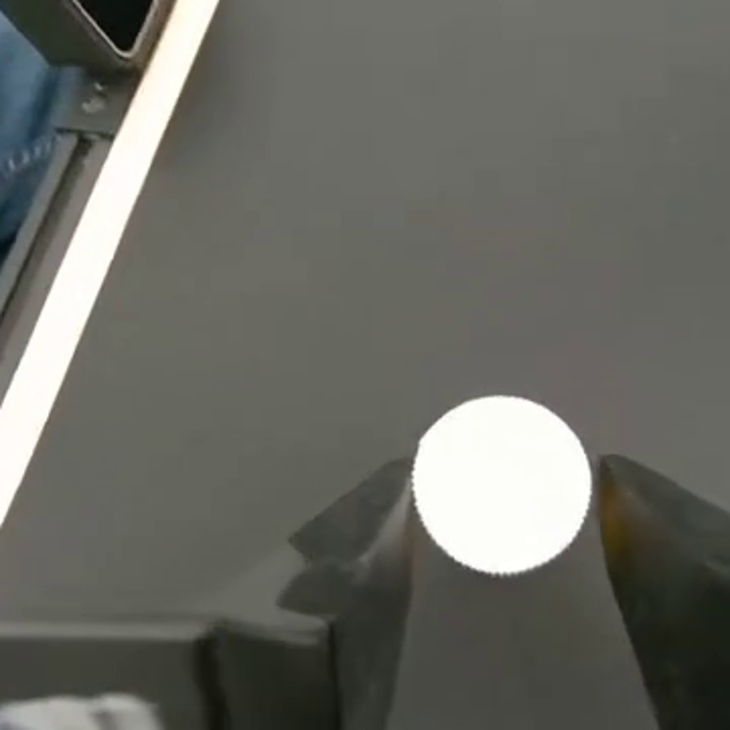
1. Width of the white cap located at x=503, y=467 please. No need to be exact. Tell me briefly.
The width of the white cap located at x=503, y=467 is 3 cm.
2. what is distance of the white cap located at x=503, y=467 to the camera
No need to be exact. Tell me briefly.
In camera coordinates, the white cap located at x=503, y=467 has a depth of 10 cm.
